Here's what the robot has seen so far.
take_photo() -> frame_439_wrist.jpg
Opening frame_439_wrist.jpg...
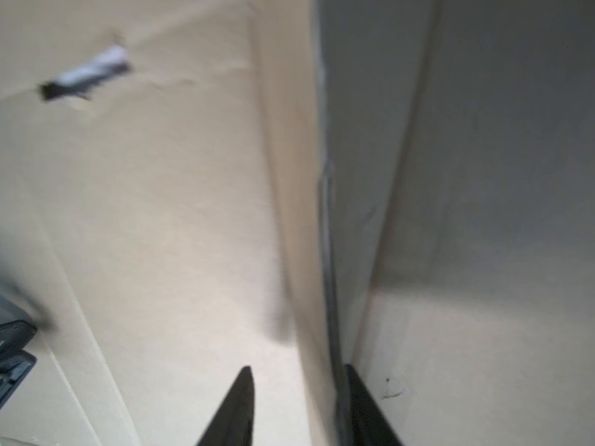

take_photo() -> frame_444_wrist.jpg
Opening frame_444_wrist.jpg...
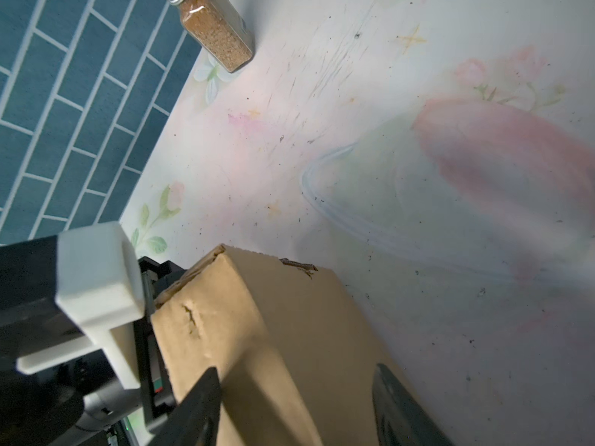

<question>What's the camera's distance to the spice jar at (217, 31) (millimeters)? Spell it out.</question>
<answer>three hundred thirty-two millimetres</answer>
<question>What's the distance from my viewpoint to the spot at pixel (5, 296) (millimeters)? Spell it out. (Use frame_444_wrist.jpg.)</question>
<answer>eighty-one millimetres</answer>
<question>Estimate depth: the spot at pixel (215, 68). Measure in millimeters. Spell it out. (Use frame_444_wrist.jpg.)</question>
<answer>four hundred seventeen millimetres</answer>
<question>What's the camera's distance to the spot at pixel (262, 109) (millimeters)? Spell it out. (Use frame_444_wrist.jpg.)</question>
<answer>three hundred fifty-two millimetres</answer>
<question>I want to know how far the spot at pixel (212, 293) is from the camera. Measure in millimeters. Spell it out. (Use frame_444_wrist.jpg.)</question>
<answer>one hundred twenty-two millimetres</answer>
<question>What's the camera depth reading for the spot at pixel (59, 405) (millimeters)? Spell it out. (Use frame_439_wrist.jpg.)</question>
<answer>two hundred ten millimetres</answer>
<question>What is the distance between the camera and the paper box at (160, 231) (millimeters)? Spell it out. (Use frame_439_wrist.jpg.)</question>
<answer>one hundred twenty-seven millimetres</answer>
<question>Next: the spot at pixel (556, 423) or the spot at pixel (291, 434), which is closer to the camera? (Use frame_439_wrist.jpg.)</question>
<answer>the spot at pixel (556, 423)</answer>
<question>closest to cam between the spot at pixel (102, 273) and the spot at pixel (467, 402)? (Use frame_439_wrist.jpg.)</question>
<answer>the spot at pixel (467, 402)</answer>
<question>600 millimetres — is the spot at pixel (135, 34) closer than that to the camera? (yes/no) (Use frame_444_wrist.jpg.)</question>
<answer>yes</answer>
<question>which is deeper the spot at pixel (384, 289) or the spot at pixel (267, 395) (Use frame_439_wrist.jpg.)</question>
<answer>the spot at pixel (267, 395)</answer>
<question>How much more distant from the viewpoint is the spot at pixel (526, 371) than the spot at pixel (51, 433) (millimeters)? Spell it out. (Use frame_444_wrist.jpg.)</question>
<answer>forty-two millimetres</answer>
